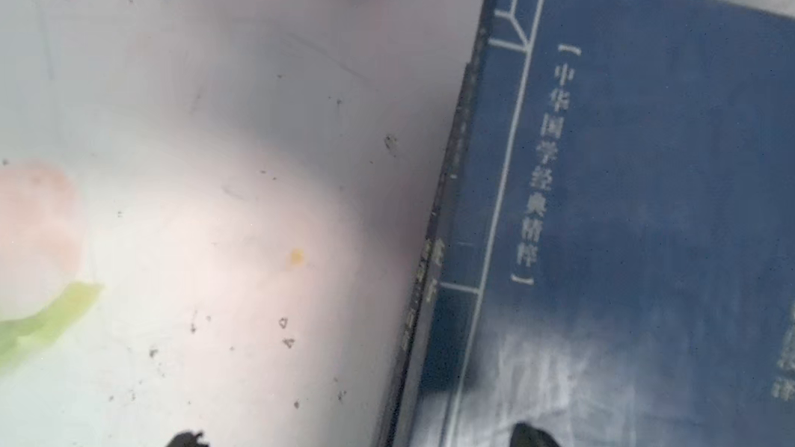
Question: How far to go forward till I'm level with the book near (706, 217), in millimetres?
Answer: ~29 mm

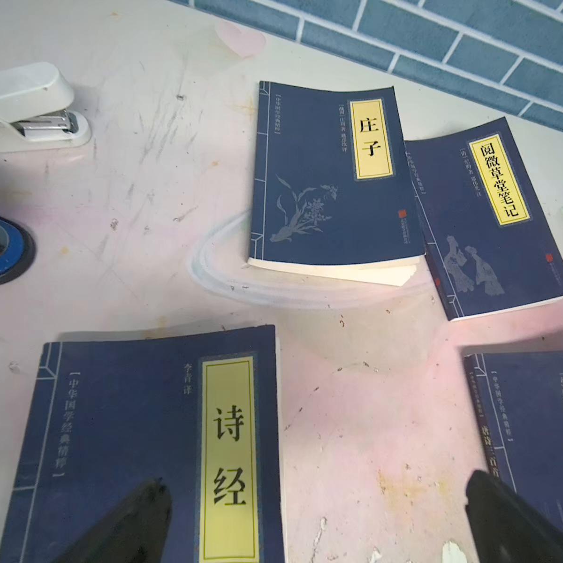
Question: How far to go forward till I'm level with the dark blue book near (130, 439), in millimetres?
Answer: ~54 mm

